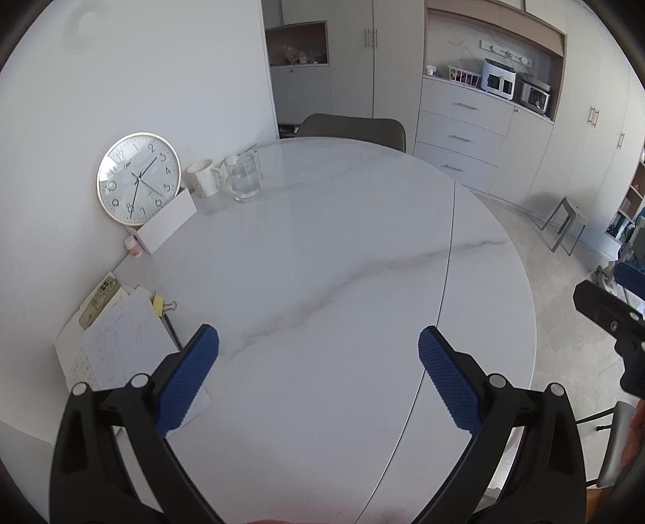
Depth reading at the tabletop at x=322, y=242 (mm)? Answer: 548 millimeters
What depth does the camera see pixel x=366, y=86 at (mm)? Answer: 1691 millimeters
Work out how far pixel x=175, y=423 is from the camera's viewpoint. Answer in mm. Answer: 64 millimeters
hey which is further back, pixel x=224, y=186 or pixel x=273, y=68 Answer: pixel x=273, y=68
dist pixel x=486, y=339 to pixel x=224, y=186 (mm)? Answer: 819 millimeters
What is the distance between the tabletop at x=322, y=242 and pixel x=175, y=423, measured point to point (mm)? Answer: 498 millimeters
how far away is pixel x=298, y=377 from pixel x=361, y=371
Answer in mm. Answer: 99 millimeters
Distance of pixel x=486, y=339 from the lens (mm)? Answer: 365 millimeters
